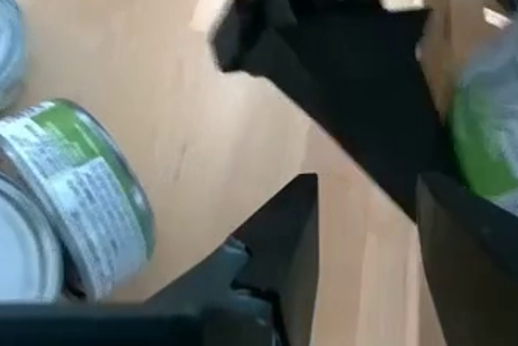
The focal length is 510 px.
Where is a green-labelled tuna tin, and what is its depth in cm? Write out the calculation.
Position in the image: (46, 146)
Endpoints: (22, 112), (132, 275)
Size in pixels = sqrt((132 - 22)**2 + (275 - 112)**2) = 197 px
Real size ~ 7.6 cm
Depth = focal length * real size / size in pixels = 510 * 7.6 / 197 = 19.7 cm
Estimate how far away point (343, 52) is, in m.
0.158
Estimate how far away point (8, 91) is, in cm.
25.5
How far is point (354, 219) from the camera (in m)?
0.329
